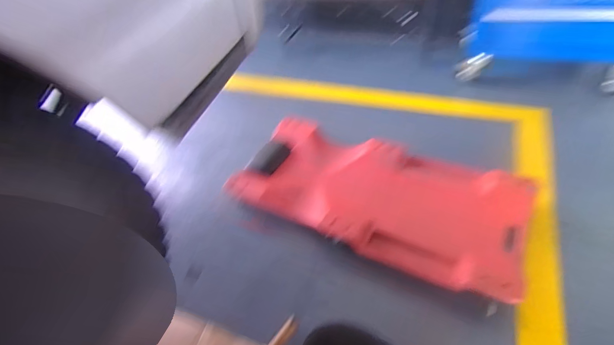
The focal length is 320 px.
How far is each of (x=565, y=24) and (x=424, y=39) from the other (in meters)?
0.627

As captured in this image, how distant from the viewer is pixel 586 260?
3.369 feet

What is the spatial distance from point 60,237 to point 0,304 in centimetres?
10.7

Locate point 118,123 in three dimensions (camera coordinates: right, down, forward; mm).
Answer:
(-628, -162, 1062)

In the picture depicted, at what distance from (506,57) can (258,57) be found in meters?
1.434

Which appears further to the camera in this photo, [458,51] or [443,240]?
[458,51]

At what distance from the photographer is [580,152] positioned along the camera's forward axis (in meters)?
1.269

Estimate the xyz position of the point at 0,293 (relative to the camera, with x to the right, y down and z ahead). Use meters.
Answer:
(-0.419, 0.166, 0.437)

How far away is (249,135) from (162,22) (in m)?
1.106

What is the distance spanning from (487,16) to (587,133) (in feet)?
2.126

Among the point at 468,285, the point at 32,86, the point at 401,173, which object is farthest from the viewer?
the point at 401,173

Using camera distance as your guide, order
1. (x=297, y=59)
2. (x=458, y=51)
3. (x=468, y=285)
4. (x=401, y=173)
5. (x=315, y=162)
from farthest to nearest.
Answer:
(x=297, y=59)
(x=458, y=51)
(x=315, y=162)
(x=401, y=173)
(x=468, y=285)

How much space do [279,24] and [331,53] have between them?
1.302 feet

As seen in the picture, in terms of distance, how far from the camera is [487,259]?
0.894 m

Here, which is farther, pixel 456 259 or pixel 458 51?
pixel 458 51

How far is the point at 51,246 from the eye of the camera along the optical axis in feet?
1.582

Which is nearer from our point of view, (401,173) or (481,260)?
(481,260)

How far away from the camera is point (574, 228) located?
3.623 feet

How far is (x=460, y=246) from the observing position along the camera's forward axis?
37.45 inches

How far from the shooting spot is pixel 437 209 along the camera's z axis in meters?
1.051

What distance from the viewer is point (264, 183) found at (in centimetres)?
126.2

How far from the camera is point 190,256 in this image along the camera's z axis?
3.831 feet

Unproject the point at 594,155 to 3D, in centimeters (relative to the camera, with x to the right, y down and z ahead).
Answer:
(112.0, -6.6, 124.2)
